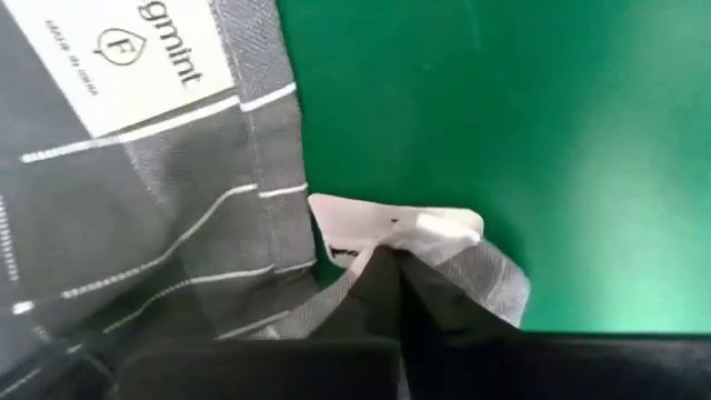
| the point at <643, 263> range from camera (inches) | 3.7 |
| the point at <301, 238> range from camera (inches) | 4.3 |
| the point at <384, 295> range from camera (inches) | 2.9 |
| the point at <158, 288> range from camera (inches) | 3.9 |
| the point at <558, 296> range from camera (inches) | 4.3 |
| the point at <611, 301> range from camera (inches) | 4.1 |
